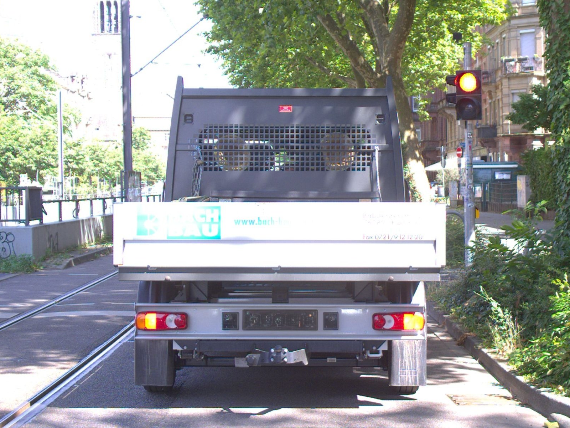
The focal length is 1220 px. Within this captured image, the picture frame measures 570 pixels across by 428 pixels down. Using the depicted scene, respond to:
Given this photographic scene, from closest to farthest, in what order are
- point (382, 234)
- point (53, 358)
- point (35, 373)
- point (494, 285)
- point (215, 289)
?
point (382, 234)
point (215, 289)
point (35, 373)
point (53, 358)
point (494, 285)

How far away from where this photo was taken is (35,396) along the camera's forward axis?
889 centimetres

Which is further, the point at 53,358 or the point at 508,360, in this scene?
the point at 53,358

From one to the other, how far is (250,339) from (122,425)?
1.00 m

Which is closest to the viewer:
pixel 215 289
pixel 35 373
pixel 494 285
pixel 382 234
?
pixel 382 234

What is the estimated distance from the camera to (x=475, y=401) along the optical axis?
878 cm

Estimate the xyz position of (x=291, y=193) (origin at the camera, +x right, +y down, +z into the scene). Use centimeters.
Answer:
(5, -17, 1003)

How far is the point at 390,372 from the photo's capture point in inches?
349

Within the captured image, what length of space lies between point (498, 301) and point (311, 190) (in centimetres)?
309

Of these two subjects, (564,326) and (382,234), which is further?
(564,326)

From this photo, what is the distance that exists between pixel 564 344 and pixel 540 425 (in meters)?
1.14

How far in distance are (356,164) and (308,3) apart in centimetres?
1781

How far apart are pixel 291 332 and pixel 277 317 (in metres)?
0.16

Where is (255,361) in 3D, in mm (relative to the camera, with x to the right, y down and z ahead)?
(-217, 1065, 8869)

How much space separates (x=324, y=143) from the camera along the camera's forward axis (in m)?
10.0

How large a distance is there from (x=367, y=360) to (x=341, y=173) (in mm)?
1821

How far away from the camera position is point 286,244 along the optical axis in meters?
7.62

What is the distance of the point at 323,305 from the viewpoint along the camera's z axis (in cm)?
888

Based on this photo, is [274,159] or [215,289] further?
[274,159]

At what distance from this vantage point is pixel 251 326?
26.4 ft

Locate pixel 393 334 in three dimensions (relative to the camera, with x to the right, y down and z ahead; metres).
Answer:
(0.71, 0.78, 8.00)

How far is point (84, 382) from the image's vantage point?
31.2 feet

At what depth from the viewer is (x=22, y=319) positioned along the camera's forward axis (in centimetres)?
1409
